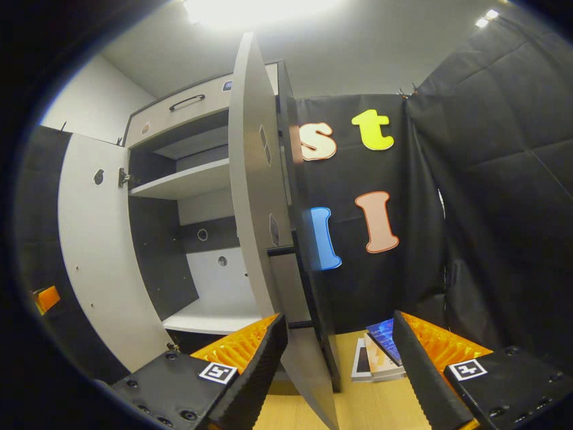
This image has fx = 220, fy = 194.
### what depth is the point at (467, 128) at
It's 51.6 centimeters away.

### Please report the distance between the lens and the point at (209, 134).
About 62.6 centimeters from the camera.

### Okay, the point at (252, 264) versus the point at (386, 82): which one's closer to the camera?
The point at (252, 264) sits closer.

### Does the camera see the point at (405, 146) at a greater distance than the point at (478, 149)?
Yes

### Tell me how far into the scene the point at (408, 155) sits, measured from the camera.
Depth: 91.9 centimeters.

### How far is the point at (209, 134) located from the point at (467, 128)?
Close to 89.0 centimeters.

